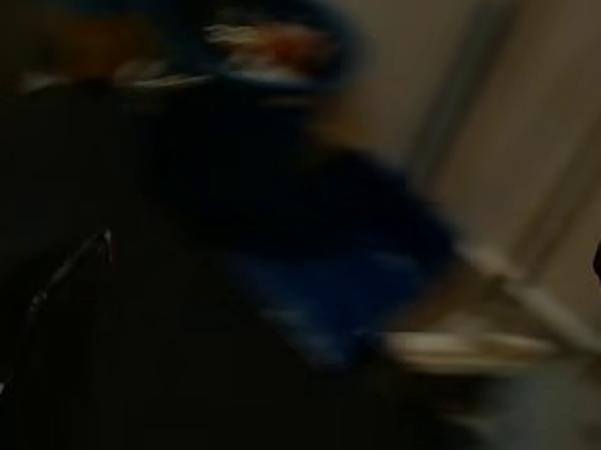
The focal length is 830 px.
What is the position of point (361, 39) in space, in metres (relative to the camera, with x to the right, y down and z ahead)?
(0.067, -0.205, 0.915)

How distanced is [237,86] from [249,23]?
0.385 feet

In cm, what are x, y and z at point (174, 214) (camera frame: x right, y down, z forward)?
(-13.1, -1.1, 86.8)

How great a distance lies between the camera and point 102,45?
92.0 centimetres

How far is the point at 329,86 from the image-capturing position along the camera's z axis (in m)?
0.86

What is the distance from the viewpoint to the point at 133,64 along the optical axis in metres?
0.94

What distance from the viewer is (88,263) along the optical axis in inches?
4.05

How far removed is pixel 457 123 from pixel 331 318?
0.24m

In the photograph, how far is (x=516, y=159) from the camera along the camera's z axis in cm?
86.0

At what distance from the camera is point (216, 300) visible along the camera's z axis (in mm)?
826

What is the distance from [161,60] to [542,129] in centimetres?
39.6

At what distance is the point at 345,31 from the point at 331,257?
9.69 inches

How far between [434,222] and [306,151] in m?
0.17

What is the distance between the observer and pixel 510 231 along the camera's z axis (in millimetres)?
890

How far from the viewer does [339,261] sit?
888mm

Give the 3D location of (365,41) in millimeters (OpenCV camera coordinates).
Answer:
(72, -204, 921)

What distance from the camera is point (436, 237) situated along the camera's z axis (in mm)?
917

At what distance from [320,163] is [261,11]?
0.18 m
